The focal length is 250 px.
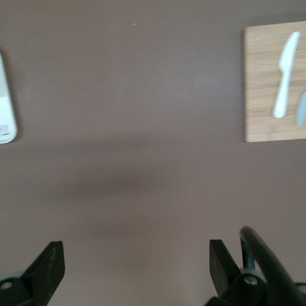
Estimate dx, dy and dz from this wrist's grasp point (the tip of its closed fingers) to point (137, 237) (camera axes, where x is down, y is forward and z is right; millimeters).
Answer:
(150, 448, -28)

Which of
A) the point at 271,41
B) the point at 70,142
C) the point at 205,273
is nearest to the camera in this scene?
the point at 271,41

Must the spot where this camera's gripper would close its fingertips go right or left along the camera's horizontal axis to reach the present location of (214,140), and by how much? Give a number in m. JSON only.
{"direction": "right", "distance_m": 0.150}

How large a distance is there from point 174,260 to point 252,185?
0.878 ft

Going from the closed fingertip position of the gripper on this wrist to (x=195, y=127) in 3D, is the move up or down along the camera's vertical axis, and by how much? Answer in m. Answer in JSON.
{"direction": "up", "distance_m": 0.118}

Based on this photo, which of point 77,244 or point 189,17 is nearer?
point 189,17

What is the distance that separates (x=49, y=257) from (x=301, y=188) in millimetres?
593

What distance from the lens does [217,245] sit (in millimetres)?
137

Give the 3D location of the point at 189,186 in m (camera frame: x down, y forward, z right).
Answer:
(0.079, 0.580, 0.086)

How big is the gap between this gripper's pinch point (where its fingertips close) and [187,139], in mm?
417

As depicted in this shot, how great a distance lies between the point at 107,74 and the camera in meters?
0.544

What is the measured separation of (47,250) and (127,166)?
447 mm

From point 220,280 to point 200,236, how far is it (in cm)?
50.5

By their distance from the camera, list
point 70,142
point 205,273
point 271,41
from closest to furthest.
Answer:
point 271,41 < point 70,142 < point 205,273

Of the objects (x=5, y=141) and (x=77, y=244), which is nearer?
(x=5, y=141)

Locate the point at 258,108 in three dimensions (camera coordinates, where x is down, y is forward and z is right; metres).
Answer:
(-0.096, 0.530, 0.227)

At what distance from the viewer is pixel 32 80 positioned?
1.822 feet

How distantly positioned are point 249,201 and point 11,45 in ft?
2.122

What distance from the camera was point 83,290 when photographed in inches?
25.52

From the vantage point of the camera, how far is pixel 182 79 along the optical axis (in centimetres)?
53.7

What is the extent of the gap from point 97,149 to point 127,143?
0.072m

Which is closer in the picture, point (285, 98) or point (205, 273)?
point (285, 98)

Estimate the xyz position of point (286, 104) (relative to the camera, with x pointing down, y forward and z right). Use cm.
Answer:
(-10.4, 52.5, 28.4)

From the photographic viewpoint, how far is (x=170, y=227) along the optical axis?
1.975 feet

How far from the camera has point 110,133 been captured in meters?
0.568

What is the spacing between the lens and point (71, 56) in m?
0.541

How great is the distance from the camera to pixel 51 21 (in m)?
0.530
